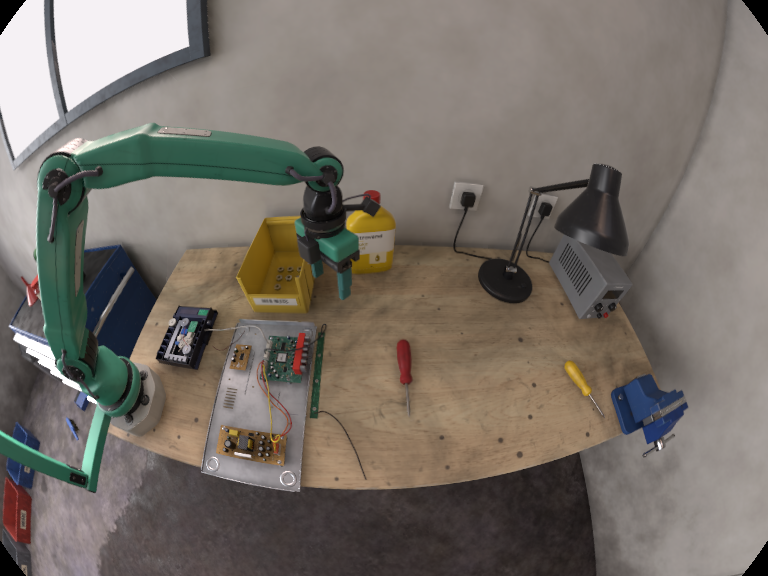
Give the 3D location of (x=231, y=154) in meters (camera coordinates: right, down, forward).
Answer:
(-0.164, -0.143, 0.243)

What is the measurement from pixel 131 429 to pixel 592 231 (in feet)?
2.95

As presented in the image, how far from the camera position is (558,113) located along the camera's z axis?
1.683ft

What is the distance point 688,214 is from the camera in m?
0.57

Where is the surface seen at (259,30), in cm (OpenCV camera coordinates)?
(-26.6, -55.0, 36.5)

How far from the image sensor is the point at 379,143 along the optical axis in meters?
0.60

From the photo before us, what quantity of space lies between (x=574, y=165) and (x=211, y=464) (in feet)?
3.76

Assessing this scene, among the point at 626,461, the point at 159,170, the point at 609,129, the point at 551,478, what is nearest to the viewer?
the point at 159,170

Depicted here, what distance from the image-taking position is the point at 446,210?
2.462 ft

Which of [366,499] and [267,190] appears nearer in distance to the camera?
[267,190]

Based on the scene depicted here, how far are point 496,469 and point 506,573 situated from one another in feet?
3.73

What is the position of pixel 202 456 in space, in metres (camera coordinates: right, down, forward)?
(-0.354, 0.328, 0.388)

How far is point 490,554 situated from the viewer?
2.649 ft

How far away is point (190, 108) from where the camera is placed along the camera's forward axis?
18.39 inches

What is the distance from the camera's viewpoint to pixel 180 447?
38.9 cm

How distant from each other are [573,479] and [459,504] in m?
0.70

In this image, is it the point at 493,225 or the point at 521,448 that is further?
the point at 493,225

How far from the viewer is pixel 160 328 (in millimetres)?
572

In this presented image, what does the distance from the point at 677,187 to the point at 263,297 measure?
59.39 inches

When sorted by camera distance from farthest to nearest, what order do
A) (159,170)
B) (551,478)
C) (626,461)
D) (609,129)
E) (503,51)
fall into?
1. (551,478)
2. (626,461)
3. (609,129)
4. (503,51)
5. (159,170)

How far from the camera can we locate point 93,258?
2.175 feet

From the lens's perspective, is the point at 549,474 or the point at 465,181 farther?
the point at 549,474

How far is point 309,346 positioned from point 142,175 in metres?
0.45
